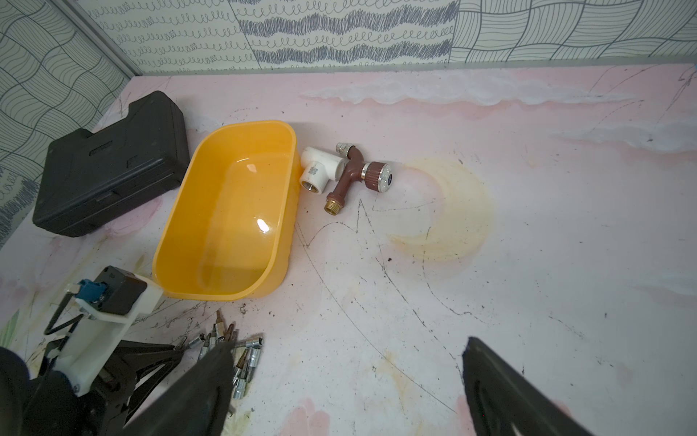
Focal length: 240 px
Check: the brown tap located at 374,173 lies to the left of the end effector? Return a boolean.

false

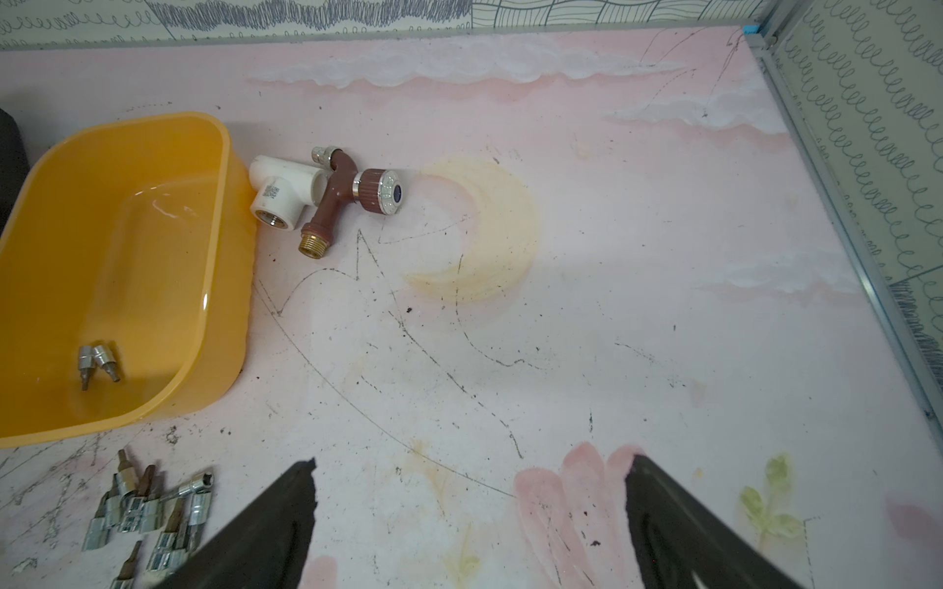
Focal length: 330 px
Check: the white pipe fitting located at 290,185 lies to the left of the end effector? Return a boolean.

true

